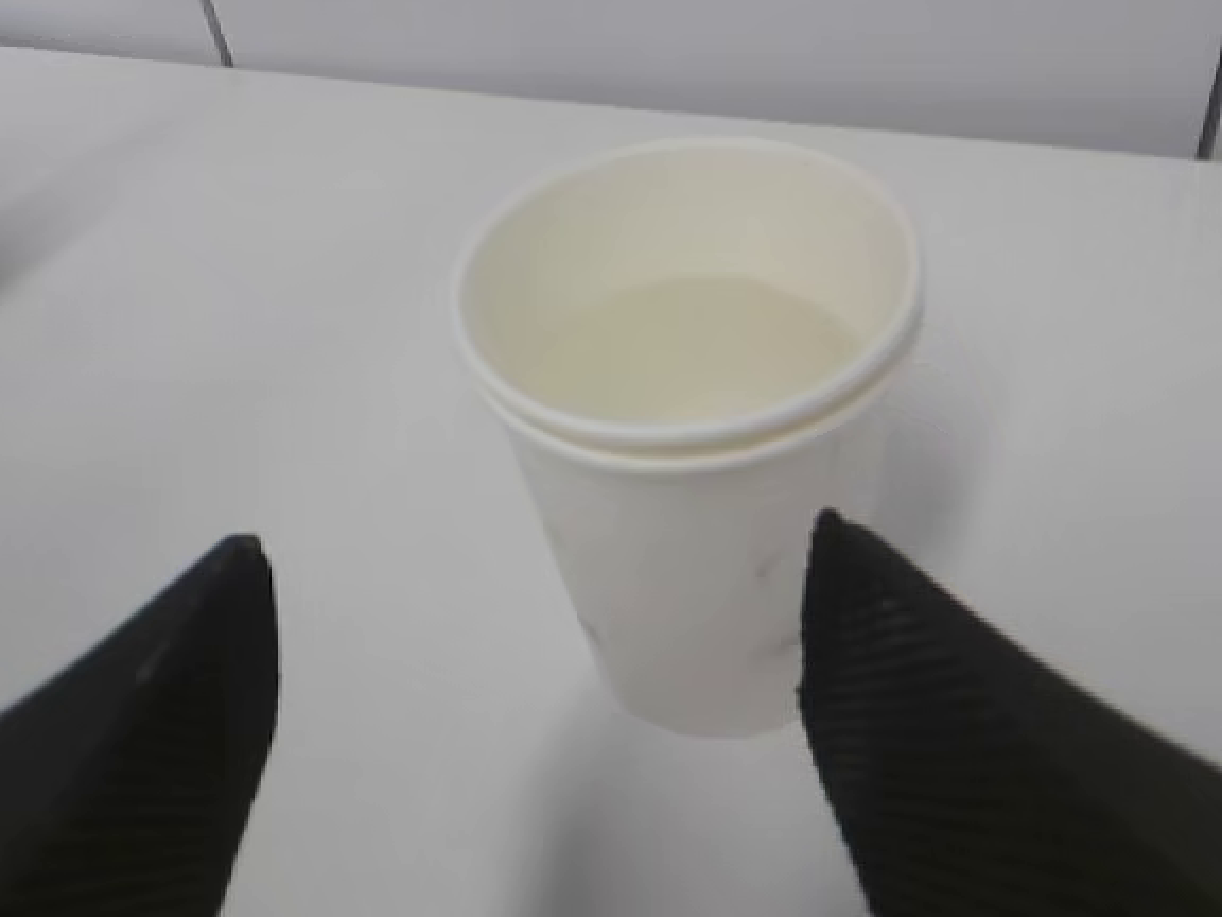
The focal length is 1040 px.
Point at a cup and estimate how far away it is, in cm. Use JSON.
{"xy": [686, 313], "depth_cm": 19.7}
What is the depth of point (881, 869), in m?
0.100
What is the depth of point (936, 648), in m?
0.089
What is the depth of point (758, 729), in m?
0.193
